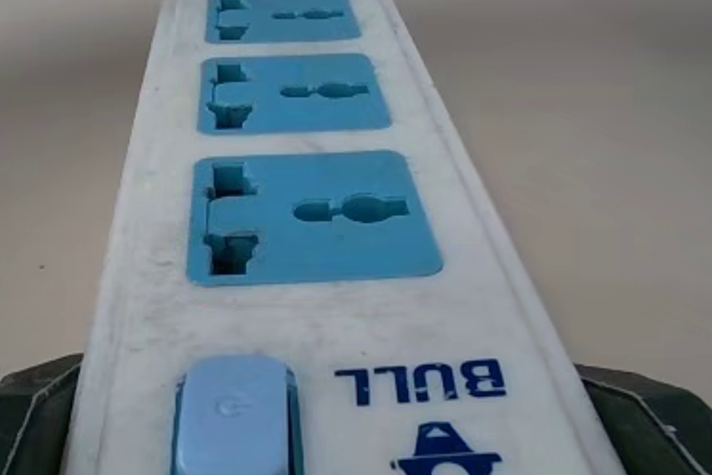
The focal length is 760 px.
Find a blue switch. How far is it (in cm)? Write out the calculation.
Location: (231, 445)
Edges: (176, 434), (289, 434)
Apparent span = 289 - 176 = 113 px
Real span: about 1.0 cm
Depth = focal length * real span / apparent span = 760 * 1.0 / 113 = 6.7 cm
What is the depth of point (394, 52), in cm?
15.1
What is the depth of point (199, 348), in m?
0.08
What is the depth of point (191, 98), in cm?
13.5
